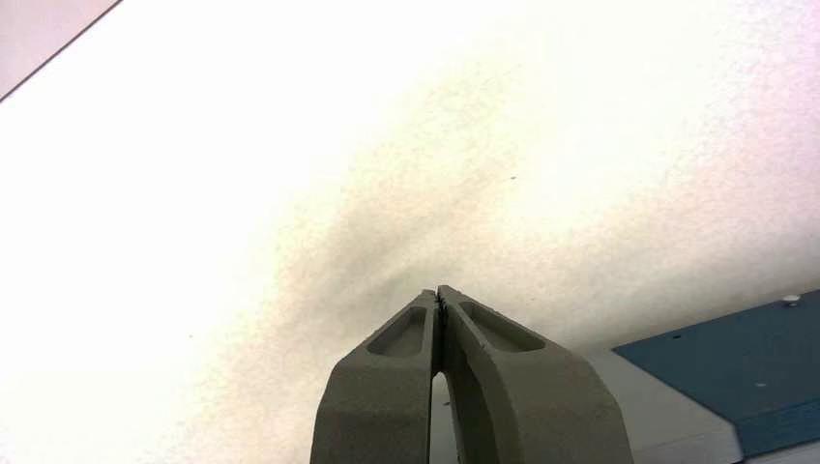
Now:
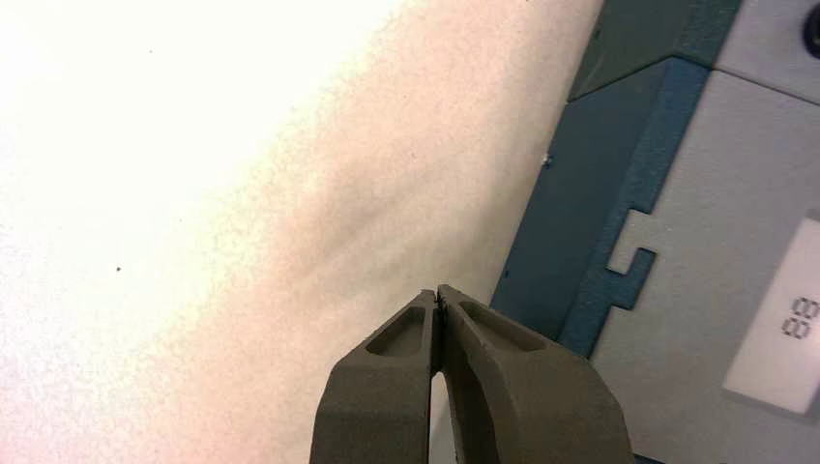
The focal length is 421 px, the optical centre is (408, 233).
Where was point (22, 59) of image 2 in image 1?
[98, 343]
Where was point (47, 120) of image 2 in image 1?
[112, 396]
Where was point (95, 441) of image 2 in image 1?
out of view
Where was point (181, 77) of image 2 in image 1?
[234, 364]
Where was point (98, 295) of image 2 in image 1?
out of view
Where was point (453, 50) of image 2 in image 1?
hidden
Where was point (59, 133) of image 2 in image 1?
[120, 409]
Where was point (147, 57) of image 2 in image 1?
[206, 345]
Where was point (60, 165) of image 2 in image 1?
[117, 438]
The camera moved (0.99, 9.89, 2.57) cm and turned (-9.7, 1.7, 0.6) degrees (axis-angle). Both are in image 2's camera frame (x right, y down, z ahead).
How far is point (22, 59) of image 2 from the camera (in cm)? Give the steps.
Same point in image 1: (98, 343)
Lens distortion: small
With the camera's turn undone = (98, 343) rotated by (9.7, -1.7, -0.6) degrees = (89, 274)
Disparity in y = 274 - 59 = 215 px
Pixels from centre = 274 - 233 = 41 px
Depth = (focal length · move down - pixels from centre · move ahead) / disparity = (421 · 9.89 - 41 · 2.57) / 215 = (4163.69 - 105.37) / 215 = 4058.32 / 215 = 18.9 cm
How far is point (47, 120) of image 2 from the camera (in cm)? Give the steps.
Same point in image 1: (112, 396)
Lens distortion: small
With the camera's turn undone = (112, 396) rotated by (9.7, -1.7, -0.6) degrees = (110, 324)
Disparity in y = 324 - 120 = 204 px
Pixels from centre = 324 - 233 = 91 px
Depth = (focal length · move down - pixels from centre · move ahead) / disparity = (421 · 9.89 - 91 · 2.57) / 204 = (4163.69 - 233.87) / 204 = 3929.82 / 204 = 19.3 cm
